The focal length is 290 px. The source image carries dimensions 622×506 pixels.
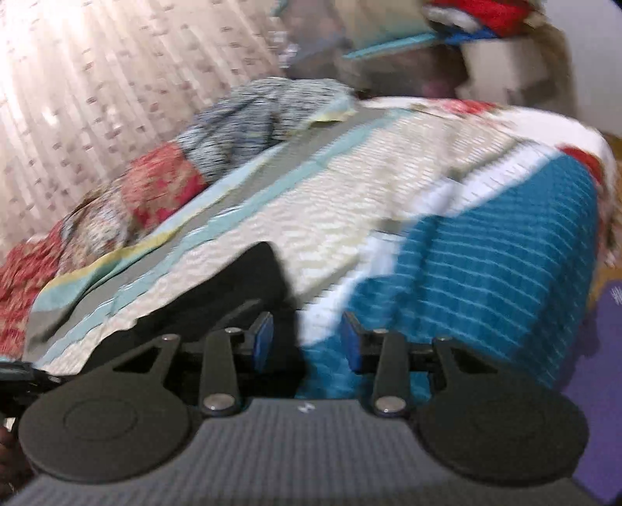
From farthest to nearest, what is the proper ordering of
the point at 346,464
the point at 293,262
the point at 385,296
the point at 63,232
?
1. the point at 63,232
2. the point at 293,262
3. the point at 385,296
4. the point at 346,464

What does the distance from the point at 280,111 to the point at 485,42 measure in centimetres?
57.0

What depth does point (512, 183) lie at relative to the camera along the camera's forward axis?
0.715ft

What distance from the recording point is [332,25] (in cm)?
79.2

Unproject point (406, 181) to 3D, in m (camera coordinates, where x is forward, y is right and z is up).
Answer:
(0.320, 0.122, 0.079)

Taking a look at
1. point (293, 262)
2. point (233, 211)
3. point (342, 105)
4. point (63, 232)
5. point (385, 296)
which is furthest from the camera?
point (63, 232)

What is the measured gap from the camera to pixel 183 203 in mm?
736

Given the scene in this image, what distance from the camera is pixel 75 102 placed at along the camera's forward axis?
3.123 feet

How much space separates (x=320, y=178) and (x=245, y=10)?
1.260m

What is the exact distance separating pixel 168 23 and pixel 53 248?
1.155 metres

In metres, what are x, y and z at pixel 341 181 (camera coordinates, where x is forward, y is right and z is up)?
(0.416, 0.057, 0.099)

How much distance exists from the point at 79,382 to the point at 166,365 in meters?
0.025

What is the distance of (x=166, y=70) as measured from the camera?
108.0 cm

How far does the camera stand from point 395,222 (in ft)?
0.902

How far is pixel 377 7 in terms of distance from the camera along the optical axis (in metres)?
0.500

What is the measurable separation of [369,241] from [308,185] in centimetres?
22.7

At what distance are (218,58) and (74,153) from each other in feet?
2.797

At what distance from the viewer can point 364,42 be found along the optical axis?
0.652 meters

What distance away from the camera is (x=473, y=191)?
23.9cm

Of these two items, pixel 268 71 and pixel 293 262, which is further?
pixel 268 71

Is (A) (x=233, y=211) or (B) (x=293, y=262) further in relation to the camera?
(A) (x=233, y=211)

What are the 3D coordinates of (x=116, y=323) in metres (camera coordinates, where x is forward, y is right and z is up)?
(0.468, -0.362, -0.144)

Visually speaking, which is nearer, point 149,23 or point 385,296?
point 385,296
